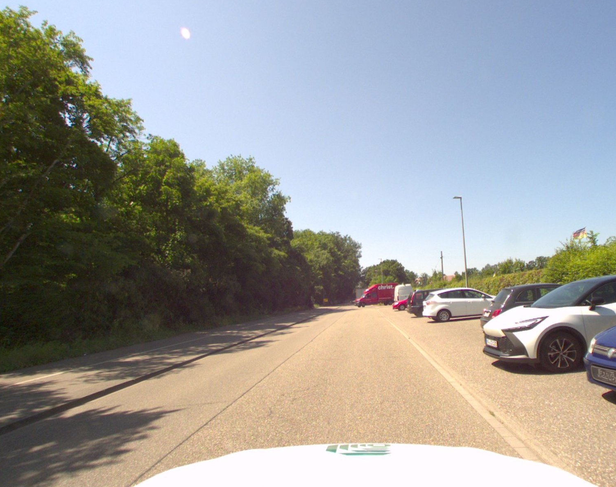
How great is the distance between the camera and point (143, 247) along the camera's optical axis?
22157 millimetres

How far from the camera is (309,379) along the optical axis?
711cm

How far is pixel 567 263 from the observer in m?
15.0

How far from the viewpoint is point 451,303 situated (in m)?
18.5

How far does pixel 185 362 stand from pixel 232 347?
10.7ft

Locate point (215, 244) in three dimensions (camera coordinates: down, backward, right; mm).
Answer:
(154, -27584, -6029)

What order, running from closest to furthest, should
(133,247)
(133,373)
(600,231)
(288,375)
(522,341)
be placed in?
1. (522,341)
2. (288,375)
3. (133,373)
4. (600,231)
5. (133,247)

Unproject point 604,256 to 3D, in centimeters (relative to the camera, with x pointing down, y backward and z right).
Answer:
(40, -1290, 1041)

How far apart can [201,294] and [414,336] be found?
19.0 m

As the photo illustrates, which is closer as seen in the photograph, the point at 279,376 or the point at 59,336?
the point at 279,376

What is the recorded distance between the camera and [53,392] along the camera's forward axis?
792 cm

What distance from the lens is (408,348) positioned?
34.5 ft

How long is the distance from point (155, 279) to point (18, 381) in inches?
480

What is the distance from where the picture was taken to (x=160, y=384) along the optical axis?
8.29m

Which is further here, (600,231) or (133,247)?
(133,247)

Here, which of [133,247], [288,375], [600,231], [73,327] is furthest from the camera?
[133,247]

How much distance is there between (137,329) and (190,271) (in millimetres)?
5774

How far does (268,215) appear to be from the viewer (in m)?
51.1

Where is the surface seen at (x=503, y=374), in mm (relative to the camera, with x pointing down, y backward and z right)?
(2234, -6400, 3425)

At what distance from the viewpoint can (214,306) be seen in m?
30.7

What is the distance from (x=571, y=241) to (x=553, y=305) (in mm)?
12038

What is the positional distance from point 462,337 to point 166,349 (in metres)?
10.2

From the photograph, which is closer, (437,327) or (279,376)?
(279,376)
